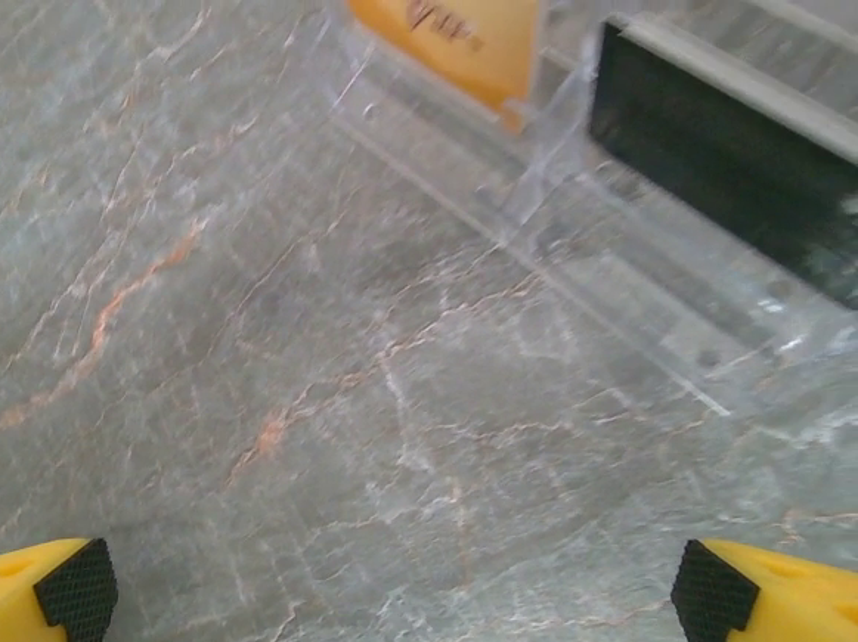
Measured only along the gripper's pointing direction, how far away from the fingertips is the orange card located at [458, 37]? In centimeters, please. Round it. approximately 13 cm
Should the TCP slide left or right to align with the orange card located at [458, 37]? right
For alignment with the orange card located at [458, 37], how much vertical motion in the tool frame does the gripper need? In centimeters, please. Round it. up: 8 cm
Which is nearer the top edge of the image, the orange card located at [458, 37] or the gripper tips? the orange card located at [458, 37]
